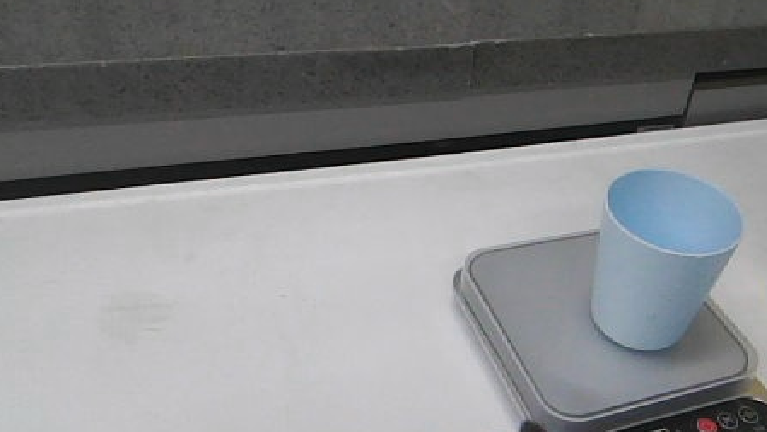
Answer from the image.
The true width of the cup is 6.3cm.
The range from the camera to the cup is 48.0cm.
